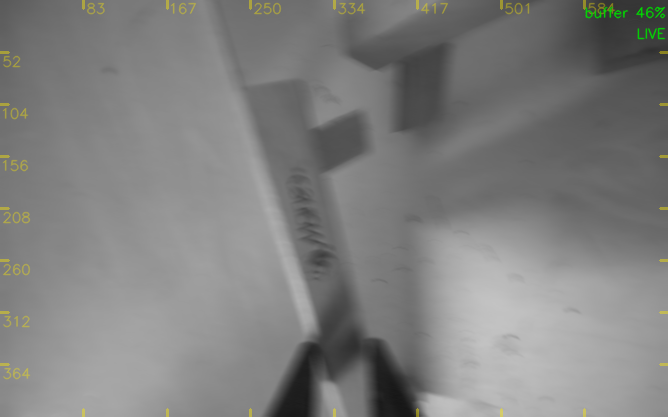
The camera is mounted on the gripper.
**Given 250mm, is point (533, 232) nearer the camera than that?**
yes

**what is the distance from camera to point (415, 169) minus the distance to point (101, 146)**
It's 62mm farther away.

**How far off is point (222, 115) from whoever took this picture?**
Its depth is about 73mm.

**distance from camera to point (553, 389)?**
Maybe 112mm.

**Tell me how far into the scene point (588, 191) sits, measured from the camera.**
Its depth is about 97mm.

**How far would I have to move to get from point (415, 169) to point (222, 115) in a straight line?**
Looks like 108mm.

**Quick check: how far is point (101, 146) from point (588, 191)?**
Looks like 187mm.

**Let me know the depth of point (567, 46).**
Depth: 96mm.

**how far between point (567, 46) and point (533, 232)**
Around 74mm.

